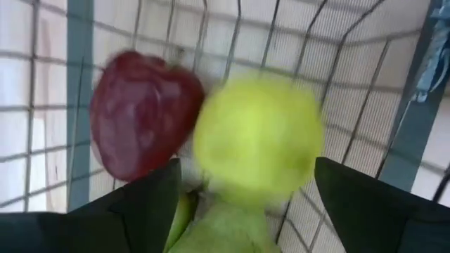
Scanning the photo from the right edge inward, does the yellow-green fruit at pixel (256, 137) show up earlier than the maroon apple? yes
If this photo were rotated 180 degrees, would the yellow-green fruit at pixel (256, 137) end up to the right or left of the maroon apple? left
